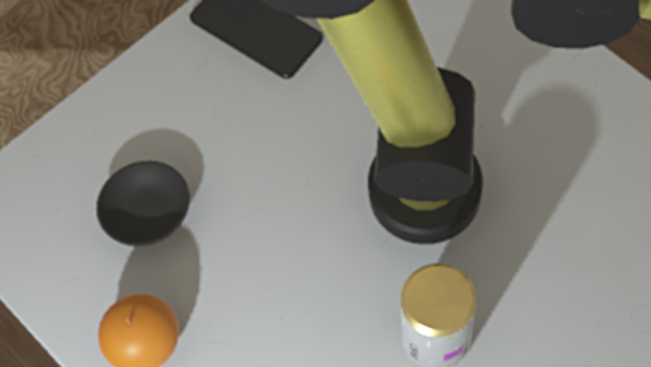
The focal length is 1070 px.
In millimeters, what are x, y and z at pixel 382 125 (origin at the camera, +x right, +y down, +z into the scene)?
(48, -49, 914)

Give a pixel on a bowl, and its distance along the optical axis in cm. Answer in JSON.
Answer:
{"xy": [142, 203], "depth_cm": 111.8}

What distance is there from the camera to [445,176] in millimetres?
947

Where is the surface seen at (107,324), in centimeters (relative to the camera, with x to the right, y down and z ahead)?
(-19.7, 12.7, 100.6)

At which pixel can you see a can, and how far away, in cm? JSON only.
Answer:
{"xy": [437, 316], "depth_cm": 92.1}

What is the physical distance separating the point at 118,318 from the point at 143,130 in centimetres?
23.6

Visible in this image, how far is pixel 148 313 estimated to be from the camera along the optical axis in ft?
3.297

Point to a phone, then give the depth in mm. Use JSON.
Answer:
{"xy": [256, 29], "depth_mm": 1190}

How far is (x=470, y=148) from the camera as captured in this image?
0.959 meters

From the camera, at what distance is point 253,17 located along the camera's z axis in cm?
119.7

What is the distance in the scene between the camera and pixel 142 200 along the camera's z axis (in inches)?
44.07

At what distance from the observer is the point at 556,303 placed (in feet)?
3.420

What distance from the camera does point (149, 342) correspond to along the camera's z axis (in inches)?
39.27

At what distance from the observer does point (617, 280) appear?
3.434 feet

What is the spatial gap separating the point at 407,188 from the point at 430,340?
0.140 m
